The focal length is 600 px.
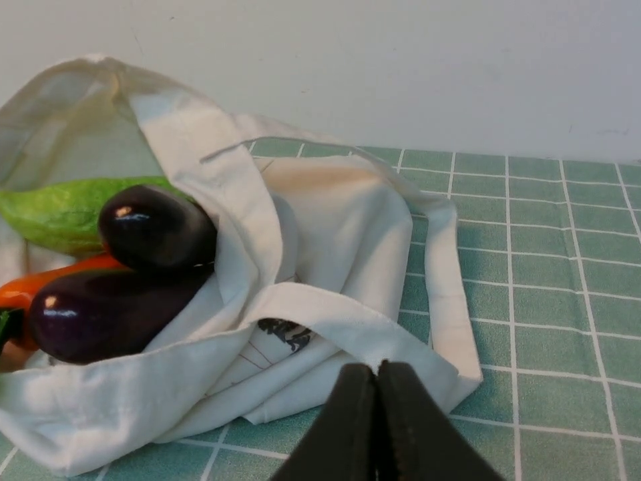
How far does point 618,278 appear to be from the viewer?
15.89 inches

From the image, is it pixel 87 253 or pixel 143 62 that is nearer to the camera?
pixel 87 253

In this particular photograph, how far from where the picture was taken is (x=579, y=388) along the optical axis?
32.2 cm

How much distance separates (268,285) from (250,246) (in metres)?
0.03

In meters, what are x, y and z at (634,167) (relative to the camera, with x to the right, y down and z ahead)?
(0.279, -0.065, 0.530)

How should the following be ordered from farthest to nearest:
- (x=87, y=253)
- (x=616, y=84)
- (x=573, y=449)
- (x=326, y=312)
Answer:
(x=616, y=84), (x=87, y=253), (x=326, y=312), (x=573, y=449)

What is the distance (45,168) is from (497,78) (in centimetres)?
35.4

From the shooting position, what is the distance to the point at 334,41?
0.51 meters

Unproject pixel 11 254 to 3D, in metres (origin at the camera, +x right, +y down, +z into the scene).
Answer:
(-0.179, 0.008, 0.359)

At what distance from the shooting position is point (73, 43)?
556 millimetres

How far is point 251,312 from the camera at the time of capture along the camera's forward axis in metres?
0.28

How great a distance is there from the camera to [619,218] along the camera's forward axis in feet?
1.52

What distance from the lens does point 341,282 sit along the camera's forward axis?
1.156 ft

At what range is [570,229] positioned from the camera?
0.45 m

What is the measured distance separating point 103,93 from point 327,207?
15.0cm

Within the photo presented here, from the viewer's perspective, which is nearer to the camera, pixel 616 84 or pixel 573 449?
pixel 573 449

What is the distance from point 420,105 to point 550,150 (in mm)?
124

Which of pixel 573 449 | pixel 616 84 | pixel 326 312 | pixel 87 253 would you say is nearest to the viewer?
pixel 573 449

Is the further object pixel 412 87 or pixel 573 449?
pixel 412 87

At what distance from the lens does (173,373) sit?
0.891ft

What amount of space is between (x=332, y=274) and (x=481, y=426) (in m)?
0.12

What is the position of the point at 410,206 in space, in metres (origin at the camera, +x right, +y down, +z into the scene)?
(0.069, -0.026, 0.463)
